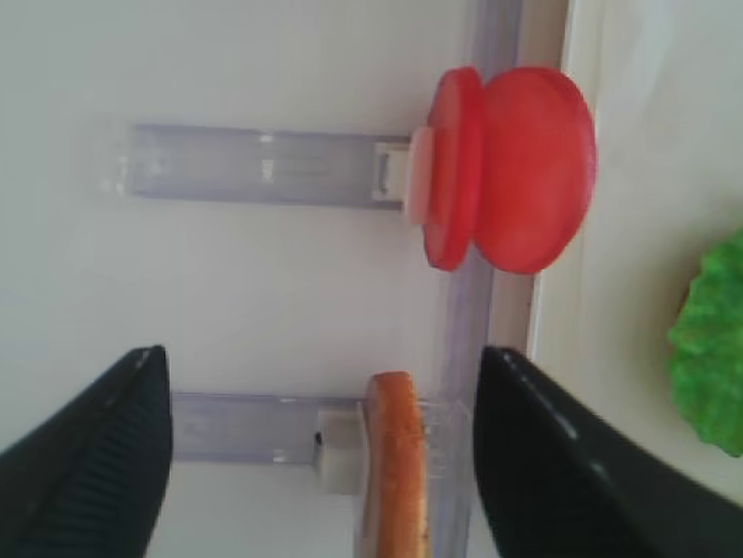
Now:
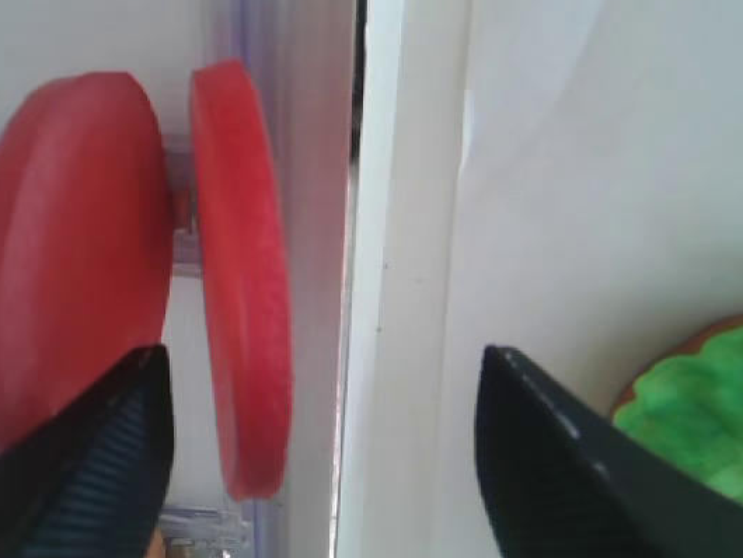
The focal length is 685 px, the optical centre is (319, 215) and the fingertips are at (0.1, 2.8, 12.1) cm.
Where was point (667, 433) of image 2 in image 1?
[720, 295]
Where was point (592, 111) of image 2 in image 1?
[663, 114]
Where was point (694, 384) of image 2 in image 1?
[731, 260]
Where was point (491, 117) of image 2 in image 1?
[612, 118]
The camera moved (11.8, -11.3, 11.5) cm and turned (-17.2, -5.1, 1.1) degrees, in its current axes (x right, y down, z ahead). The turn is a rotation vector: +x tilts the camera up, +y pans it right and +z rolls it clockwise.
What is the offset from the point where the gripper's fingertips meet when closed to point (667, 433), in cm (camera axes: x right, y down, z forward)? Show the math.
Same point in image 1: (720, 295)
Lens distortion: small
Without the rotation = (720, 295) rotated by (17.2, 5.1, -1.1) degrees = (812, 77)
Disparity in y = 77 − 433 = -356 px
Pixels from centre = 77 − 215 = -138 px
Depth = (focal length × move down − pixels from centre × move ahead) ÷ disparity = (685 × (-11.3) − (-138) × 11.5) ÷ (-356) = (-7740.5 − (-1587)) ÷ (-356) = -6153.5 ÷ (-356) = 17.3 cm
Right of the camera = (x − centre x) × depth ÷ focal length = (667 − 319) × 17.3 ÷ 685 = 8.8 cm
Down from the camera = (y − centre y) × depth ÷ focal length = (433 − 215) × 17.3 ÷ 685 = 5.5 cm
Offset = (right, down, depth) − fingertips = (8.8, 5.5, 17.3) − (0.1, 2.8, 12.1) = (8.7, 2.7, 5.2) cm
Would the fingertips close on that exact spot? no
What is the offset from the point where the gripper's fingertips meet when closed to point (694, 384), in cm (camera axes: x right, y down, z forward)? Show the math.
Same point in image 1: (731, 260)
Lens distortion: small
Without the rotation = (731, 260) rotated by (17.2, 5.1, -1.1) degrees = (832, 38)
Disparity in y = 38 − 384 = -346 px
Pixels from centre = 38 − 215 = -177 px
Depth = (focal length × move down − pixels from centre × move ahead) ÷ disparity = (685 × (-11.3) − (-177) × 11.5) ÷ (-346) = (-7740.5 − (-2035.5)) ÷ (-346) = -5705 ÷ (-346) = 16.5 cm
Right of the camera ≈ 8.9 cm
Down from the camera ≈ 4.0 cm
Offset = (right, down, depth) − fingertips = (8.9, 4.0, 16.5) − (0.1, 2.8, 12.1) = (8.8, 1.2, 4.4) cm
Would the fingertips close on that exact spot? no
